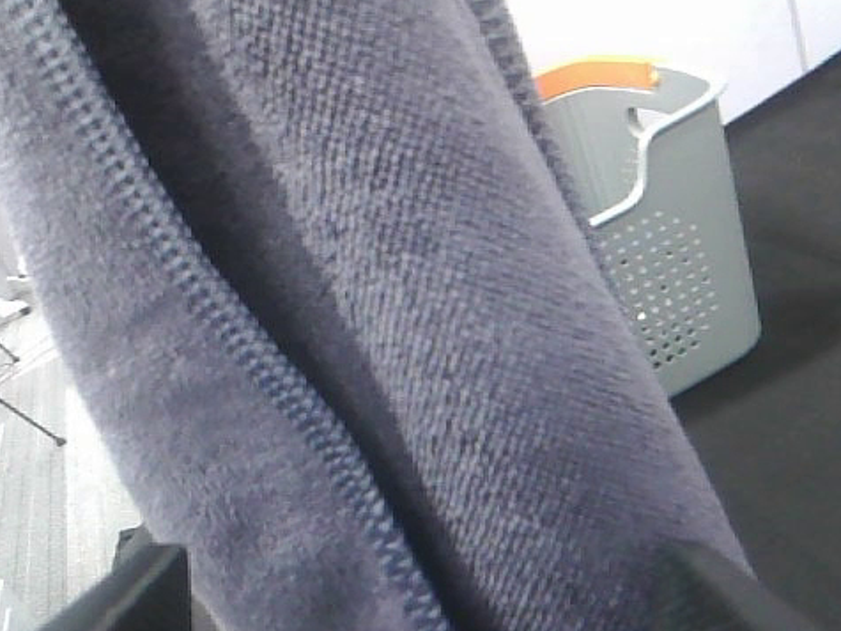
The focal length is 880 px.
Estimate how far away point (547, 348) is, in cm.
12.2
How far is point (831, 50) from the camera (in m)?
0.933
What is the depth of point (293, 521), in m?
0.132
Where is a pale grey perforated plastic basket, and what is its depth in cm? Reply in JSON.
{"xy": [643, 149], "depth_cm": 52.4}
